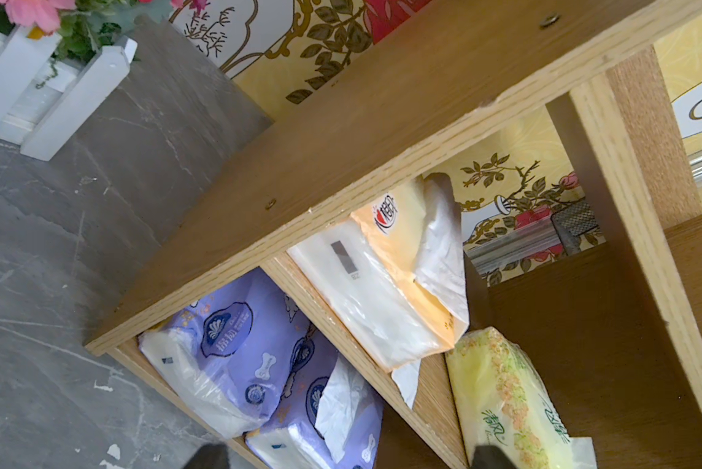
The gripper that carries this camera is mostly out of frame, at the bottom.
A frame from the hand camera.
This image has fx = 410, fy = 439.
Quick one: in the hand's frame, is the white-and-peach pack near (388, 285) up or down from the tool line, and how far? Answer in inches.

down: 1.1 in

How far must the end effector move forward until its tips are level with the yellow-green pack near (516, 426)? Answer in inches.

5.0 in

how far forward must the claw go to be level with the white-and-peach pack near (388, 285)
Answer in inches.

4.5 in

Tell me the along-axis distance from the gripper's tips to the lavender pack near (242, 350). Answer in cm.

17.3 cm

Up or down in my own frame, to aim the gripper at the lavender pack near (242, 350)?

down

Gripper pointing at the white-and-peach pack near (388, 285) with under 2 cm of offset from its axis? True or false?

false

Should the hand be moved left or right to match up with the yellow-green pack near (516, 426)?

right

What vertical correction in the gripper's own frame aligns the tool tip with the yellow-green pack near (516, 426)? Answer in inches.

down: 5.6 in

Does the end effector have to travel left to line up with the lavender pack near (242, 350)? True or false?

true

